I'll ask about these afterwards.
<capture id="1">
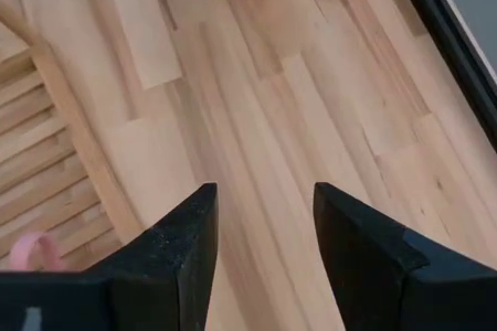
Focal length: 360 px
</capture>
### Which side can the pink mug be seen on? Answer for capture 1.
left

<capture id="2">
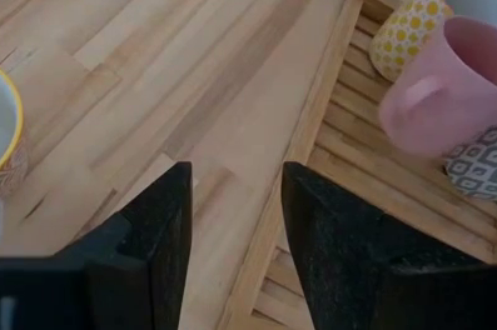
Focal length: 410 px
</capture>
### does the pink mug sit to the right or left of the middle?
right

